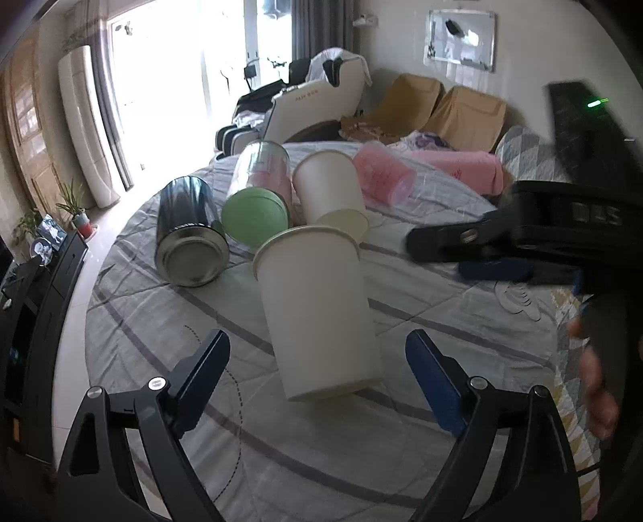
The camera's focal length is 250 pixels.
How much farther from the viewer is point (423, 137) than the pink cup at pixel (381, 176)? Approximately 0.866 metres.
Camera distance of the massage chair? Approximately 1.458 metres.
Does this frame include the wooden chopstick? No.
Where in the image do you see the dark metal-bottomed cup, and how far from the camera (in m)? (187, 233), 0.167 metres
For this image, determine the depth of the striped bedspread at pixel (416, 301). Approximately 0.185 metres.
